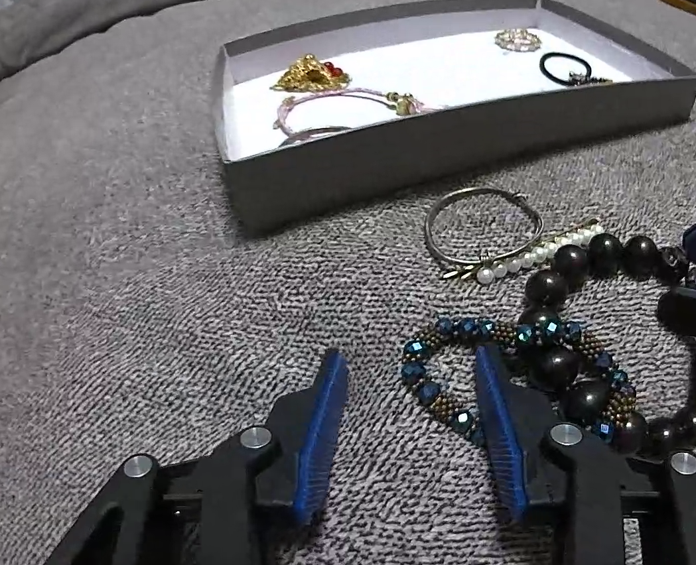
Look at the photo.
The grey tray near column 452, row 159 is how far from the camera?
It's 0.166m away.
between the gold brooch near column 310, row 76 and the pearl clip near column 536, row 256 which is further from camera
The gold brooch is the more distant one.
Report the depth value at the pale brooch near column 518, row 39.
0.277m, roughly.
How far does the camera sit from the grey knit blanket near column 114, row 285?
Roughly 0.159m from the viewpoint.
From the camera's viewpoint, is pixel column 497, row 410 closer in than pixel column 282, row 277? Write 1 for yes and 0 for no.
1
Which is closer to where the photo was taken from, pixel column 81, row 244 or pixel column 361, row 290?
The closer one is pixel column 361, row 290.
